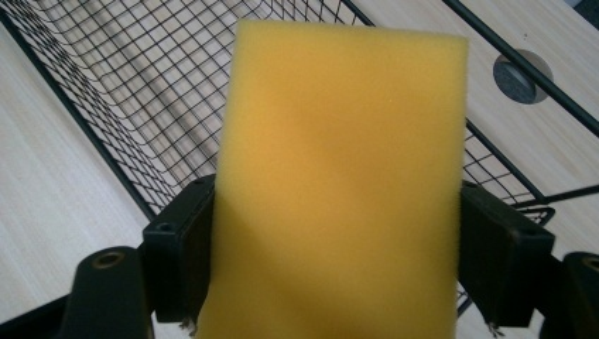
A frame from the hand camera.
(1) Estimate depth: the yellow sponge at pixel (338, 184).
(A) 4.5 cm
(B) 8.2 cm
(C) 2.5 cm
Solution: B
(2) Give the depth of pixel (322, 181) relative to the camera.
(A) 2.2 cm
(B) 4.3 cm
(C) 8.2 cm
Solution: C
(3) Tell me the distance from the viewpoint to pixel (307, 181).
(A) 27.6 cm
(B) 12.3 cm
(C) 18.4 cm
(D) 8.2 cm
Solution: D
(4) Based on this photo, what's the distance between pixel (43, 197) and pixel (550, 143)?
(A) 75.7 cm
(B) 37.3 cm
(C) 107.7 cm
(D) 53.2 cm
Solution: B
(5) Of pixel (43, 197) and pixel (245, 158), which sits deeper in the scene?
(A) pixel (43, 197)
(B) pixel (245, 158)
Solution: A
(6) Let me know the depth of pixel (550, 143).
(A) 103.2 cm
(B) 62.8 cm
(C) 38.2 cm
(D) 23.3 cm
Solution: D
(7) Estimate the camera's range to pixel (233, 182).
(A) 38.0 cm
(B) 17.8 cm
(C) 3.9 cm
(D) 8.3 cm
Solution: D
(8) What's the distance to pixel (550, 72) from the camera position?
(A) 24.7 cm
(B) 42.5 cm
Solution: A
